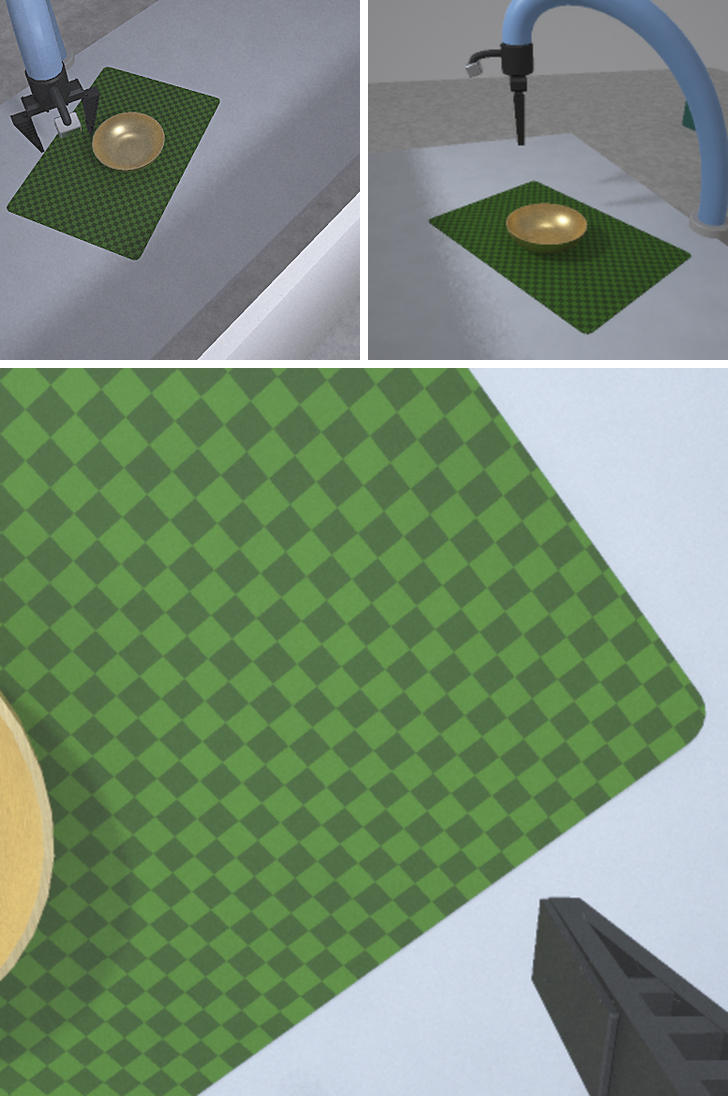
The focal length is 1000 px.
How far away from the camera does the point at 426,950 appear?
0.381 metres

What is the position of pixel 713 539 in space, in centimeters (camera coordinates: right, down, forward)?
(11.0, -6.2, 33.7)

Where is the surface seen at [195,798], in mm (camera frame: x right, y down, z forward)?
(-58, 23, 340)

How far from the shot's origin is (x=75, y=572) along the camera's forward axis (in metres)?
0.304

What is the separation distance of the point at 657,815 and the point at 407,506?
0.148m

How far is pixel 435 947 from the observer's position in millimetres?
381

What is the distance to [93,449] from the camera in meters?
0.291

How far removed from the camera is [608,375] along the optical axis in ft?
1.021

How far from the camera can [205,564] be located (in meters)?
0.310

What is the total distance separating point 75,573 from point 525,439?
0.144m

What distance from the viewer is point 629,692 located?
351 millimetres

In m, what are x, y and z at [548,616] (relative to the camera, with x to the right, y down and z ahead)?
(0.059, -0.038, 0.336)

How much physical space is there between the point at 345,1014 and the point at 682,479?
0.732ft

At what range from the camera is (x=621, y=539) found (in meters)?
0.332

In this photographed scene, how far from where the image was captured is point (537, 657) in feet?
1.118
